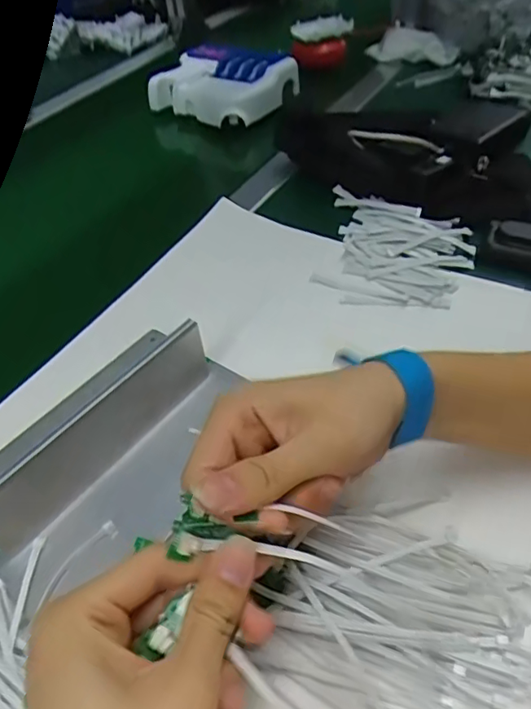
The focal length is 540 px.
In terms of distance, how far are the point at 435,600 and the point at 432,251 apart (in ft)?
1.04

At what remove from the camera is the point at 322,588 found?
11.10 inches

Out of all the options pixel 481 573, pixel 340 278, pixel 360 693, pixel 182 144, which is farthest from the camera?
pixel 182 144

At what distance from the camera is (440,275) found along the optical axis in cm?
48.6

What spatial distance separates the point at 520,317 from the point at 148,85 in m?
0.61

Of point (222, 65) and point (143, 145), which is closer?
point (222, 65)

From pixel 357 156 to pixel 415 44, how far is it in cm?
46.2

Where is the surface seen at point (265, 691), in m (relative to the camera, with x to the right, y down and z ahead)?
(0.000, 0.134, 0.216)

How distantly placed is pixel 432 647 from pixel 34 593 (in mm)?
214

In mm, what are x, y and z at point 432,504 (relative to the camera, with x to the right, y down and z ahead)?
(101, 91, 328)

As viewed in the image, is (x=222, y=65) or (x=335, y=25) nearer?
(x=222, y=65)

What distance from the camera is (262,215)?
0.56 metres

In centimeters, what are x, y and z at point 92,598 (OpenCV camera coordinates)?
(-6.6, 9.4, 20.7)

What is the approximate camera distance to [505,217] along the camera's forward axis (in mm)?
495

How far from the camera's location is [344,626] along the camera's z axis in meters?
0.27

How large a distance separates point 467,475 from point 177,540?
0.20 meters

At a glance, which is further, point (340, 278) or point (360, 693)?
point (340, 278)

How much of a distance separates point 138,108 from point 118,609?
2.496 feet

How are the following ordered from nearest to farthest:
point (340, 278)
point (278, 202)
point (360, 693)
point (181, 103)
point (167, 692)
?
point (167, 692)
point (360, 693)
point (340, 278)
point (278, 202)
point (181, 103)

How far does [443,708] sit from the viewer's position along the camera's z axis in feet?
0.83

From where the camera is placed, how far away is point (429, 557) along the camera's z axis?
298 mm

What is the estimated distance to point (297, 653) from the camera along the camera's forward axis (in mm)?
275

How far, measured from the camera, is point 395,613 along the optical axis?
0.28 meters
